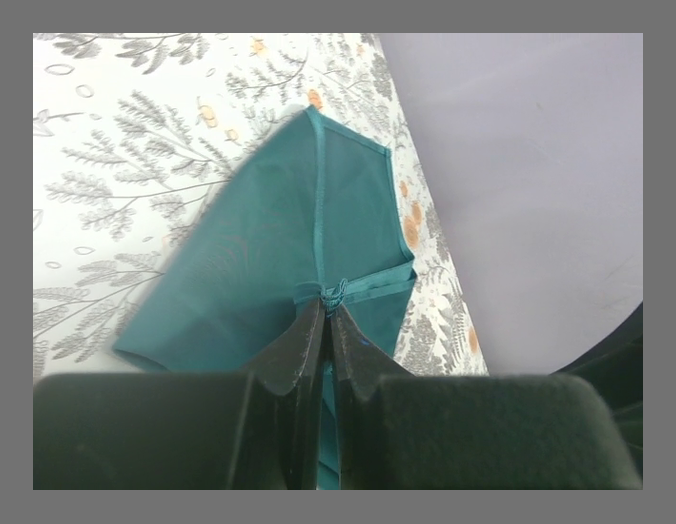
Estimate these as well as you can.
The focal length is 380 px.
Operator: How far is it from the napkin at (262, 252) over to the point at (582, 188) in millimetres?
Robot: 457 mm
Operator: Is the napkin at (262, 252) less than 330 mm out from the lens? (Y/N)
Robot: Y
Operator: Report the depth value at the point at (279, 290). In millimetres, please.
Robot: 248 mm
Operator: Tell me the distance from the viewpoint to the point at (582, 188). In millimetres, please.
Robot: 484 mm
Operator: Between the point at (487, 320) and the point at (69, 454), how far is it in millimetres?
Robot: 659 mm
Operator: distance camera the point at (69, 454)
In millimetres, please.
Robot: 30 mm
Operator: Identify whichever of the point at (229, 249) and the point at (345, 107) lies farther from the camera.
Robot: the point at (345, 107)
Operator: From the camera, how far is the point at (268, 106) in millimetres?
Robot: 274 mm
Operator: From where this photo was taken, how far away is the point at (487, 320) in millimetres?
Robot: 621 mm
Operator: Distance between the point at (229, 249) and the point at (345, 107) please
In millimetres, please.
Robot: 226 mm
